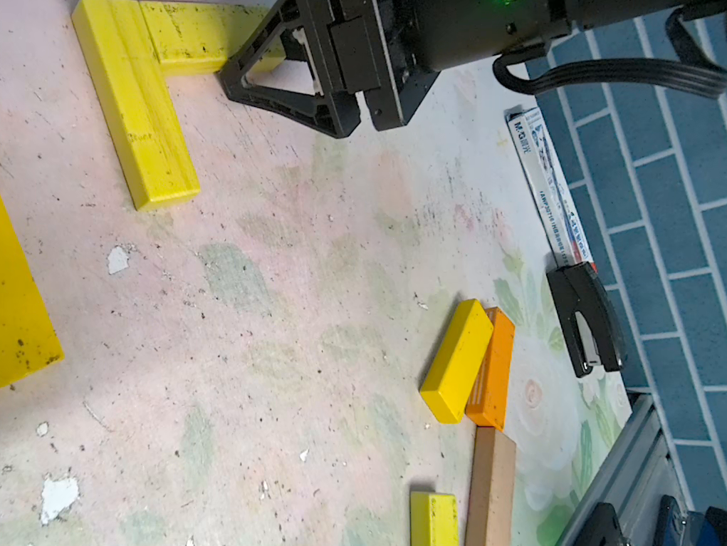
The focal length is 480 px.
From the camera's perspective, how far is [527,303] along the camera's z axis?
49.4 cm

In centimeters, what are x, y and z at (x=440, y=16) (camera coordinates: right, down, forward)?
(2.6, -9.3, 20.6)

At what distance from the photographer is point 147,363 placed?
0.634ft

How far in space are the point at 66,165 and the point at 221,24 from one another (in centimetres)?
11.4

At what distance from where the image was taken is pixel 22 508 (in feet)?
0.48

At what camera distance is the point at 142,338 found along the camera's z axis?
19.4cm

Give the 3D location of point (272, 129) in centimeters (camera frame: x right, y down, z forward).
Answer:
(-5.6, -7.9, 28.2)

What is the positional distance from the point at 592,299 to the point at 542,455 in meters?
0.15

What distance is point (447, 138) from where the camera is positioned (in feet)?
1.45

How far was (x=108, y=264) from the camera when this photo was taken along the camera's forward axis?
0.616 feet

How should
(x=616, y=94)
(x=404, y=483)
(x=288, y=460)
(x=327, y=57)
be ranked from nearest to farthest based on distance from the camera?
(x=327, y=57) < (x=288, y=460) < (x=404, y=483) < (x=616, y=94)

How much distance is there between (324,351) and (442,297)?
13.4 cm

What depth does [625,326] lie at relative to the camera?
0.69 meters

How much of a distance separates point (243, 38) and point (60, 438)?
0.21 m

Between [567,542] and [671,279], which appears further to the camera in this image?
[671,279]

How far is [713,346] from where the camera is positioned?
0.65 meters

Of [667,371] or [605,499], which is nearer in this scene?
[605,499]
